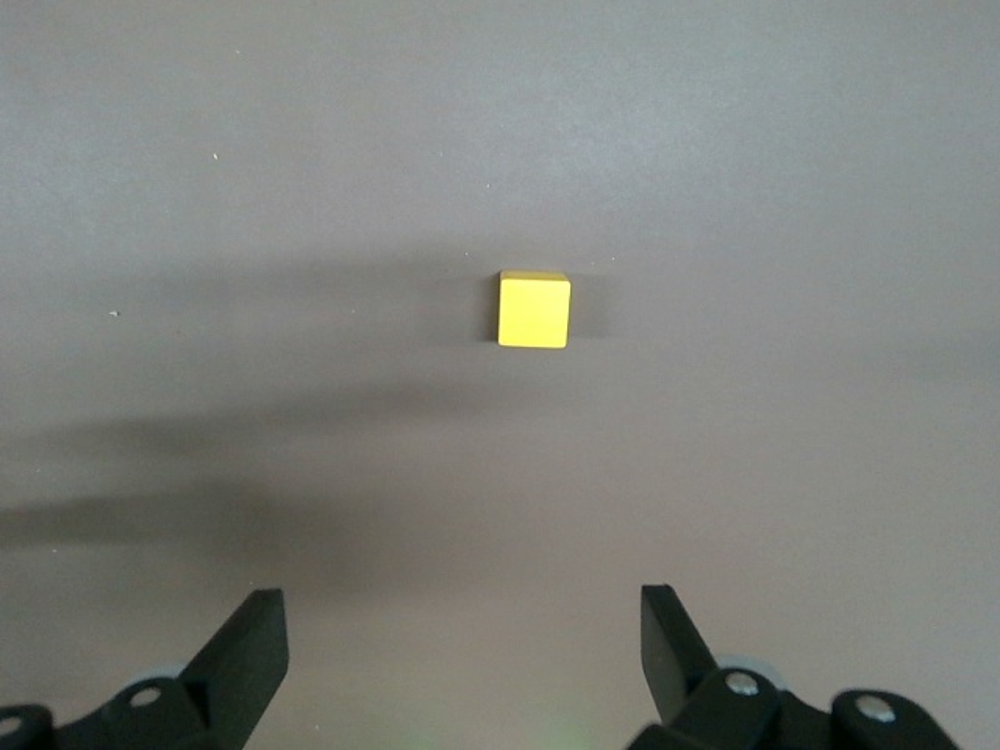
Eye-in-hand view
Operator: How distant is the block @ x=535, y=311 from the gripper fingertips?
Robot: 30.5 centimetres away.
